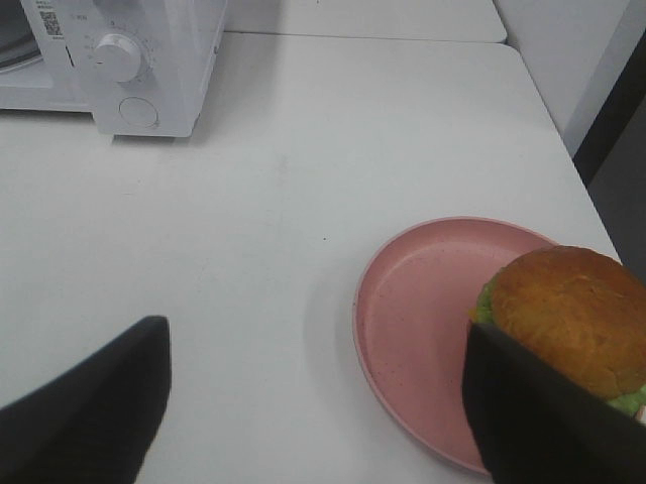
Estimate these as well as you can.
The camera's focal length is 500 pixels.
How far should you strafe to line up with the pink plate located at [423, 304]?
Right 3.4 inches
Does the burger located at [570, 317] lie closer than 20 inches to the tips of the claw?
Yes
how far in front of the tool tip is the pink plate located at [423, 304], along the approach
Approx. 10.0 inches
